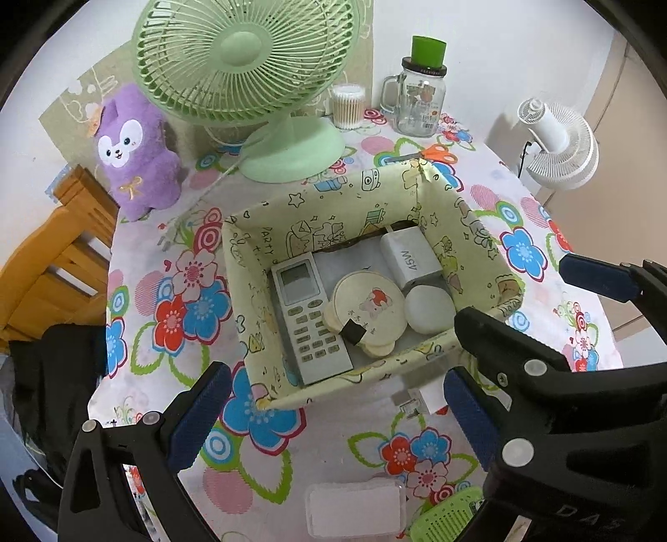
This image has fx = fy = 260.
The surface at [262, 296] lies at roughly 8.1 inches from the camera.
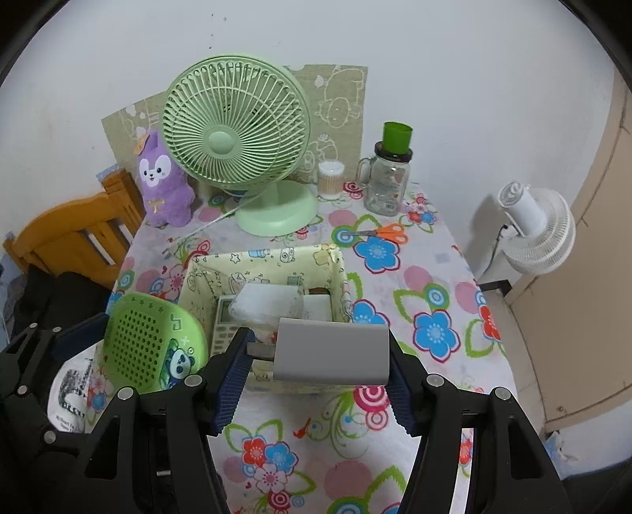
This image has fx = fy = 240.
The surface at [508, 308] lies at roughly 42.7 inches from the camera.
